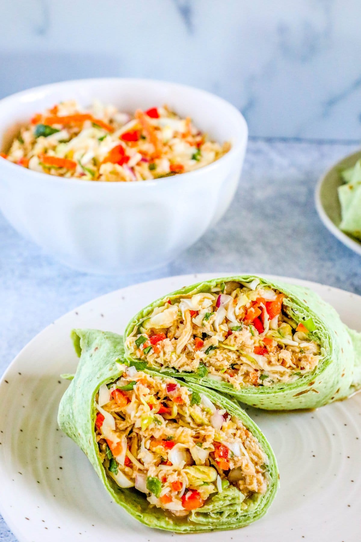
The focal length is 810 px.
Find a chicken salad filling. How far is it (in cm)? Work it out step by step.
Location: (229, 336)
Endpoints: (134, 331), (319, 342)
Size in the image = sqrt((319 - 134)^2 + (342 - 331)^2) = 185 px
Real size ≈ 9.0 cm
Depth = focal length * real size / size in the image = 810 * 9.0 / 185 = 39.4 cm
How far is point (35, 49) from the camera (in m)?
0.631
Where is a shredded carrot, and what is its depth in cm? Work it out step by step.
Location: (68, 119)
Endpoints: (44, 121), (92, 117)
Size in the image = sqrt((92 - 44)^2 + (121 - 117)^2) = 48 px
Real size ≈ 3.2 cm
Depth = focal length * real size / size in the image = 810 * 3.2 / 48 = 54.0 cm
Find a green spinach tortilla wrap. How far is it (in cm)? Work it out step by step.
Location: (165, 443)
Endpoints: (74, 376), (264, 513)
Size in the image = sqrt((264 - 74)^2 + (513 - 376)^2) = 234 px
Real size ≈ 10.7 cm
Depth = focal length * real size / size in the image = 810 * 10.7 / 234 = 37.0 cm
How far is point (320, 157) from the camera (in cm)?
69.7
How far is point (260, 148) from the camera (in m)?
0.709
